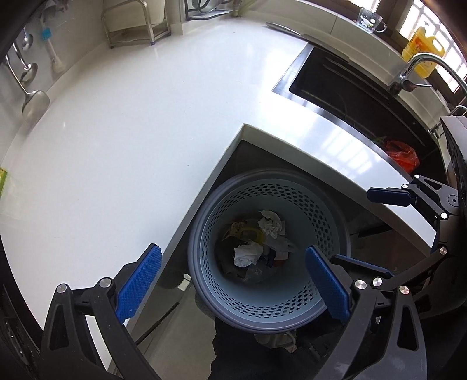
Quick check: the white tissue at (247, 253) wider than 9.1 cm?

no

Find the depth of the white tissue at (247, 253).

Maybe 15.2 in.

